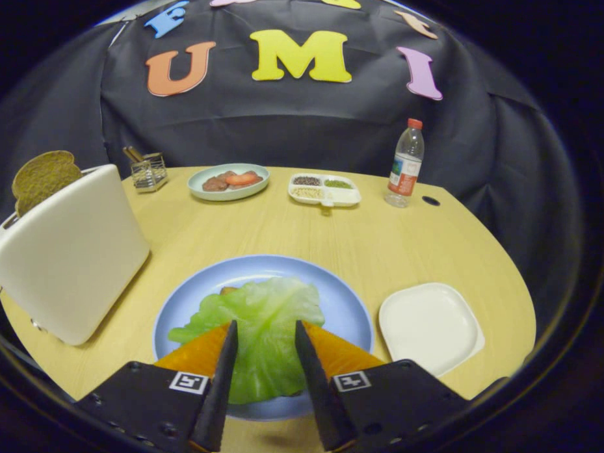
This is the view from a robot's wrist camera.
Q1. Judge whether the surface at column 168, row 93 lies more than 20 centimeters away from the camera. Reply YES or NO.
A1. YES.

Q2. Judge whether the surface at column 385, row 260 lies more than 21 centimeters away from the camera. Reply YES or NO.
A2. YES.

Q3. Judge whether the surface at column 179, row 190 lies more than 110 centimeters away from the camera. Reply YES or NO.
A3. NO.

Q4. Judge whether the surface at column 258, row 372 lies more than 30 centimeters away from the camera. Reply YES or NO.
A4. NO.

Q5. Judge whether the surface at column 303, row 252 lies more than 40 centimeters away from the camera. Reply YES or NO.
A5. NO.

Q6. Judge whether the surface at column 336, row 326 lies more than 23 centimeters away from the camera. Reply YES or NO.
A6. NO.

